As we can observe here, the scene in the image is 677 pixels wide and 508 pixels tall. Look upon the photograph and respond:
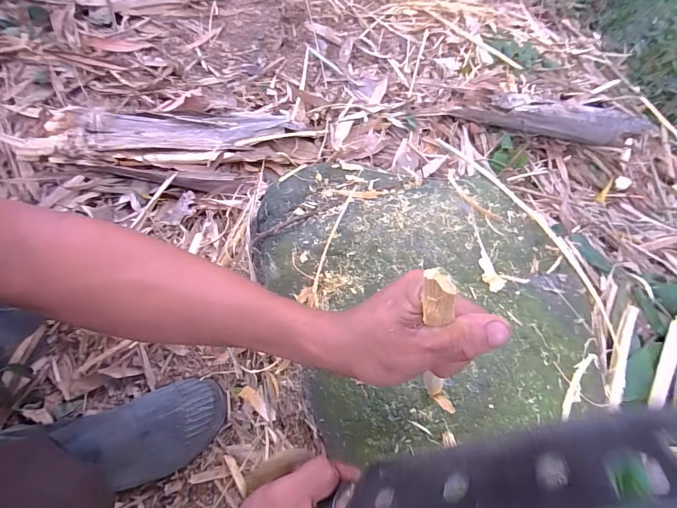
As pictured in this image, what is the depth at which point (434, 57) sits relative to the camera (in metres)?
1.073

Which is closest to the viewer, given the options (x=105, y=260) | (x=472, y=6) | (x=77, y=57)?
(x=105, y=260)

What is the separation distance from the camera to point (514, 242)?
0.441m

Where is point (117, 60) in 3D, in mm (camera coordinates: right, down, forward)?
(-544, -477, 871)

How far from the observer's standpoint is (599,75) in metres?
1.133

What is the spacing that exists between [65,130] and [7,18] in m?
0.441

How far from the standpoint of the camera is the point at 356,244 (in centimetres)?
42.7

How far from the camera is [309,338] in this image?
0.246 meters

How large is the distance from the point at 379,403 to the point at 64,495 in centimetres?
27.2

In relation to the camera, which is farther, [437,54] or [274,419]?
[437,54]

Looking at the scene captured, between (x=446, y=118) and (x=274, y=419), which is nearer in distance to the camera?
(x=274, y=419)

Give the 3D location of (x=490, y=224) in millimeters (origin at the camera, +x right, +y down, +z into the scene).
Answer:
(189, -37, 440)

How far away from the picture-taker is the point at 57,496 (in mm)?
200

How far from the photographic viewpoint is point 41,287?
0.801 ft

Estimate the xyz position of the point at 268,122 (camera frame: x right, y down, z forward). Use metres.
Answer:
(-0.153, -0.287, 0.775)

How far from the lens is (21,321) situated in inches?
19.56

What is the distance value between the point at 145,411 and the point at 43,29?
997 millimetres

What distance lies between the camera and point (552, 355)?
38.7 centimetres

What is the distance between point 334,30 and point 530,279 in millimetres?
975

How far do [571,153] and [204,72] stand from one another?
3.435ft

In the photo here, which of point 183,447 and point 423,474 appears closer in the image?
point 423,474

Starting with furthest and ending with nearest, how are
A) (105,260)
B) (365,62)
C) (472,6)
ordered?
(472,6)
(365,62)
(105,260)

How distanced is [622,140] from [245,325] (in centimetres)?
122.0
